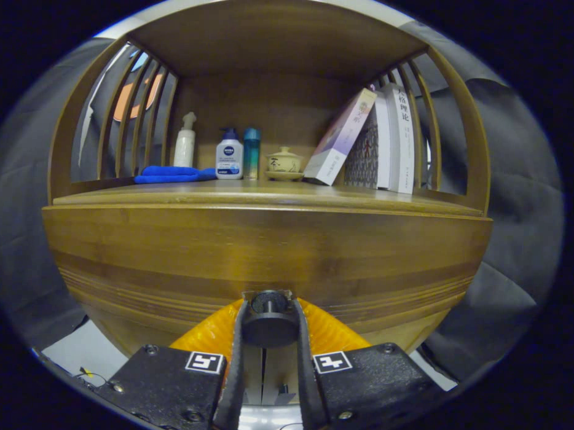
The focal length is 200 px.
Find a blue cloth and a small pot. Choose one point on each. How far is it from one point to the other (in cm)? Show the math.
Blue cloth: pixel (157, 174), depth ≈ 36.1 cm
Small pot: pixel (283, 160), depth ≈ 43.1 cm
Offset across the image ≈ 27.5 cm
Depth offset = 43.1 − 36.1 = 7.0 cm
Total distance = √(offset across the image² + depth offset²) = √(27.5² + 7.0²) = 28.4 cm
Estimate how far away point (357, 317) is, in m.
0.166
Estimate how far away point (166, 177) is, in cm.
36.0
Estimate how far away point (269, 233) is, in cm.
13.4
